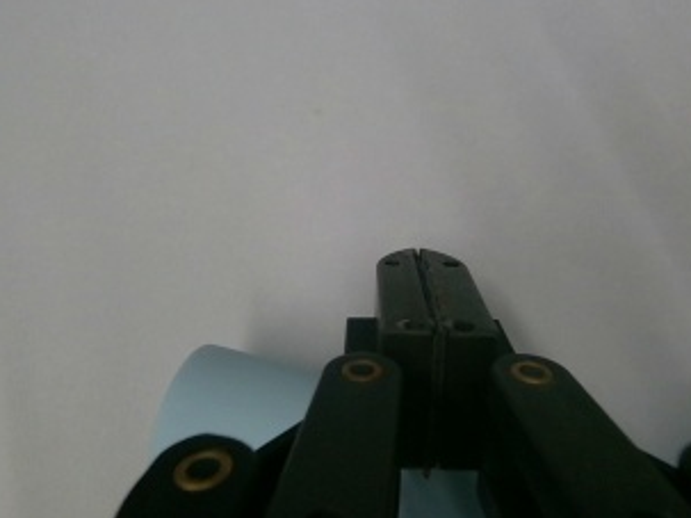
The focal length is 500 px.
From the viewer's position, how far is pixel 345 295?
4.73 inches

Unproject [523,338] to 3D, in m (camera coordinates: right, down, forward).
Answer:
(0.041, 0.018, 0.112)

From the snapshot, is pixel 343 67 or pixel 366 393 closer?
pixel 366 393

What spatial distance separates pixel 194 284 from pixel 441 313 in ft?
0.234

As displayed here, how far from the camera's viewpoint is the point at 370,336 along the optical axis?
8.6 centimetres

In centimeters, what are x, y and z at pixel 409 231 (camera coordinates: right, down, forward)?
(1.6, -0.7, 12.2)

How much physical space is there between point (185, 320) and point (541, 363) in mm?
86

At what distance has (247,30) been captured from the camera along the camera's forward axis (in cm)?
14.6

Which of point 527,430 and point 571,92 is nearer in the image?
point 527,430

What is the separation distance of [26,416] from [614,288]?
0.143 m

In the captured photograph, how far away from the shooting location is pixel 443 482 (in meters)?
0.081

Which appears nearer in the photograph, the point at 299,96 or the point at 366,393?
the point at 366,393

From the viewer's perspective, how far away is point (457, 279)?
0.088m

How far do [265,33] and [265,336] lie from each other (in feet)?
0.291

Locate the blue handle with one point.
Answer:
(226, 395)

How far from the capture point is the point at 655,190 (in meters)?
0.117

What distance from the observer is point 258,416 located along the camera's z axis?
3.55 inches

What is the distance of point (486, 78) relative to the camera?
13.2 centimetres
